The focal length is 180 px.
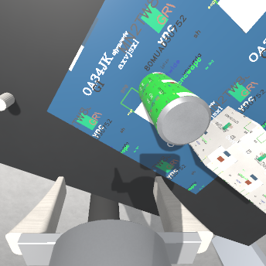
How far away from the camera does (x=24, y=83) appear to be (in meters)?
0.27

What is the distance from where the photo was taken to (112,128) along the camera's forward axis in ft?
1.07

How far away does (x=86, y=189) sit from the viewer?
15.15 inches

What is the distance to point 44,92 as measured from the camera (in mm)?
281

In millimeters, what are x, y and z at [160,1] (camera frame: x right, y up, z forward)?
(34, 171, 249)

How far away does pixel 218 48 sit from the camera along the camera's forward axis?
0.29 metres

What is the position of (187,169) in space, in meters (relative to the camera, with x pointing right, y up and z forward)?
(0.109, -0.077, 0.390)

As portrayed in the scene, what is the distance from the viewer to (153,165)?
375 millimetres

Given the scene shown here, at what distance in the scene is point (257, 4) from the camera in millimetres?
268

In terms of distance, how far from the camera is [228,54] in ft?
0.96
